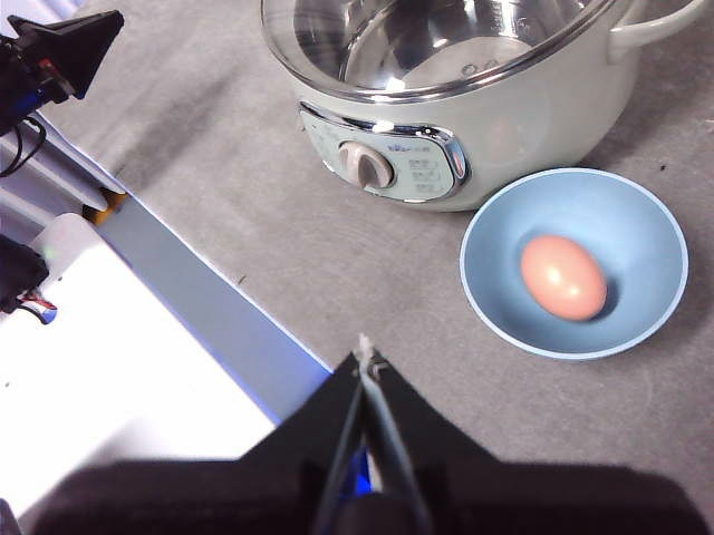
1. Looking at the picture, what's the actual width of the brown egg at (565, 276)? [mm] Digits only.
59
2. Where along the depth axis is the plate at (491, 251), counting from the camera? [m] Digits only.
0.335
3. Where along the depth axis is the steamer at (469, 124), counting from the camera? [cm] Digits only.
28.5
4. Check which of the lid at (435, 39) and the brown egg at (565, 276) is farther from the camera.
lid
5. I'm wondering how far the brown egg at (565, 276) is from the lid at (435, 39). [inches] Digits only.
10.1
